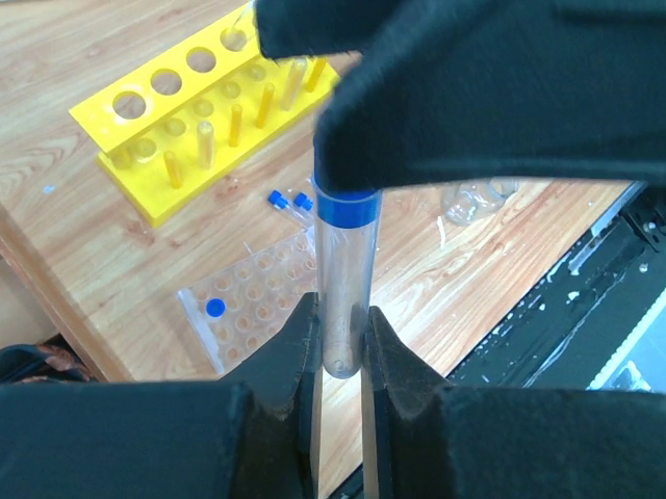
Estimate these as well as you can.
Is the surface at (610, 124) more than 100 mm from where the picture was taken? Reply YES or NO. NO
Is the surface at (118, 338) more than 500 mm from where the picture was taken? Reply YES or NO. NO
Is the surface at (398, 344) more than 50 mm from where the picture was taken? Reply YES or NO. YES
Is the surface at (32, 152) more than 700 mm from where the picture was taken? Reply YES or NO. NO
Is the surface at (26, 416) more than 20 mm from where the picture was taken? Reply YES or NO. YES
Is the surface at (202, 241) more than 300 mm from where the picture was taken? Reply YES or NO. YES
